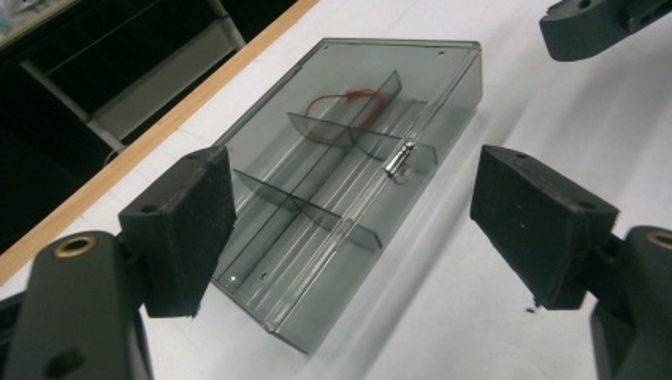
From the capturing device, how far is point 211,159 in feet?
0.32

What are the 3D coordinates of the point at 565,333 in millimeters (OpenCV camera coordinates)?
(90, 56, 135)

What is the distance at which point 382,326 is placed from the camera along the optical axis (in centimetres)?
16.1

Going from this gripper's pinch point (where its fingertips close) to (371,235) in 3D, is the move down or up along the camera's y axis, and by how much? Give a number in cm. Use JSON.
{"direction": "down", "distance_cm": 2.6}

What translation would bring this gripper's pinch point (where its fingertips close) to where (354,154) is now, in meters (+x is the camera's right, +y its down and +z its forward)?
(0.007, -0.020, 0.121)

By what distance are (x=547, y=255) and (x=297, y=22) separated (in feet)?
1.43

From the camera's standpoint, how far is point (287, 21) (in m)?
0.50

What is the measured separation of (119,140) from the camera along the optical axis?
144.8cm

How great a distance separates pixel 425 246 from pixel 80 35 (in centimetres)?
157.4

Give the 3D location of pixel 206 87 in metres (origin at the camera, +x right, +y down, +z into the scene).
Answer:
(-0.171, -0.136, 0.451)

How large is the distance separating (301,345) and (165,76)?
1.67 meters

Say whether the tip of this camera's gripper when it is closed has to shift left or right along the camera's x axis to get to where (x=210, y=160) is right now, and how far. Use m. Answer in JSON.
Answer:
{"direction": "left", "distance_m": 0.040}

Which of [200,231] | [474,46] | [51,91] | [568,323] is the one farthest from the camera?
[51,91]

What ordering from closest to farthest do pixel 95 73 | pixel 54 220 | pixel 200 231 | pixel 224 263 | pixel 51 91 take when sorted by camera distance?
1. pixel 200 231
2. pixel 224 263
3. pixel 54 220
4. pixel 51 91
5. pixel 95 73

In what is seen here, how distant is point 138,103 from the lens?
1477mm

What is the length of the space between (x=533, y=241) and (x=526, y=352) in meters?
0.09

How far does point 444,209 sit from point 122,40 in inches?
63.17

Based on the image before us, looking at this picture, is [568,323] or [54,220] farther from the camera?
[54,220]

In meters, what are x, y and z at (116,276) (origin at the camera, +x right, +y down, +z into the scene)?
(-0.040, 0.016, 0.062)

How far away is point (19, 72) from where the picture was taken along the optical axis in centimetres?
116.3

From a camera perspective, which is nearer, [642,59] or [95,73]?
[642,59]

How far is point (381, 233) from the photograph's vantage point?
172mm

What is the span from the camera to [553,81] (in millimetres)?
221

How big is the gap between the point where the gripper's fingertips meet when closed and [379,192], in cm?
4.8

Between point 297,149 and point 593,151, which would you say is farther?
point 297,149

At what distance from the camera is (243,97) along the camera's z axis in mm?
358

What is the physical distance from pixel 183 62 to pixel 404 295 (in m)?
1.70
